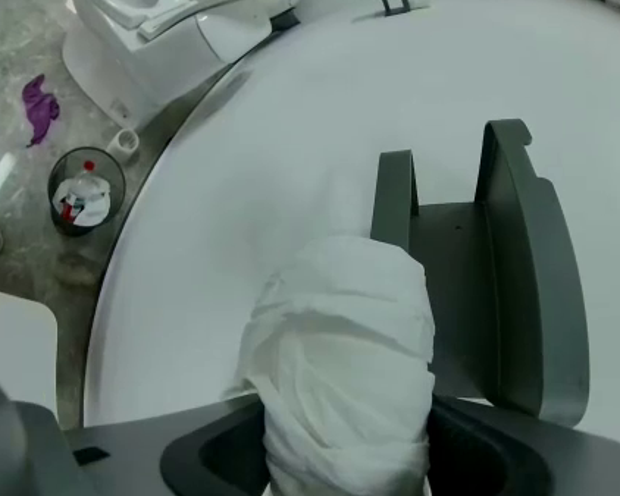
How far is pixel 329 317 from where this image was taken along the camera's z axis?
69mm

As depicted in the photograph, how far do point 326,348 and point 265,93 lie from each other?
0.565m

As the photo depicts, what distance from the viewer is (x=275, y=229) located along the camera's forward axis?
0.835ft

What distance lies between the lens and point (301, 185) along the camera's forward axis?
10.43 inches

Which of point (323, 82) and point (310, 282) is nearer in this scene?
point (310, 282)

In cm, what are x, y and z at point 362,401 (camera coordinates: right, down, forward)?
(1.5, 4.7, 5.7)

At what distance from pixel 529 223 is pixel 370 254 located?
0.071 m

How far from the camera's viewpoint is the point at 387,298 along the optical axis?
0.230 feet

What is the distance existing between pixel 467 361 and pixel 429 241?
0.101 metres

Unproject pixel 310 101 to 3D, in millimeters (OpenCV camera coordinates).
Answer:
(-6, -247, 353)

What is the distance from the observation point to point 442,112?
8.58 inches

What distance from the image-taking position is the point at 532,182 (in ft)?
0.237

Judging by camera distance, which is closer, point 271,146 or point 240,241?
point 240,241

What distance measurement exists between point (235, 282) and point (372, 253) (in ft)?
0.681

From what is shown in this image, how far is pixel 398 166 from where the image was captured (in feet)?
0.466

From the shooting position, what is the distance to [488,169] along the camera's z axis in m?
0.129

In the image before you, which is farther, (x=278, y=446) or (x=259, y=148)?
(x=259, y=148)

